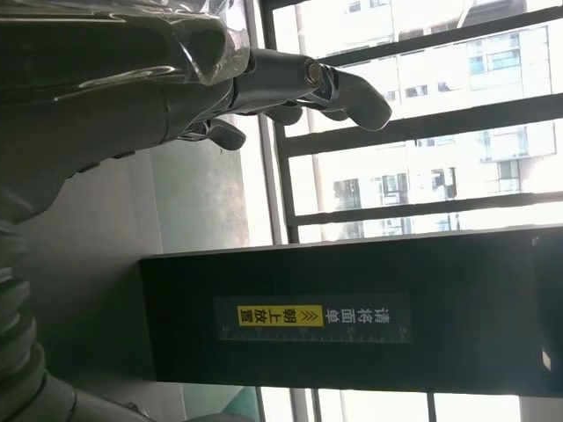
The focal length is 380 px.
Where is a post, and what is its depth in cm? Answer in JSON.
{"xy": [313, 317], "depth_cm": 34.2}
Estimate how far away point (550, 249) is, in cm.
27.7
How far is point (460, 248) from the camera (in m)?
0.298
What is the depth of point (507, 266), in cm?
28.8
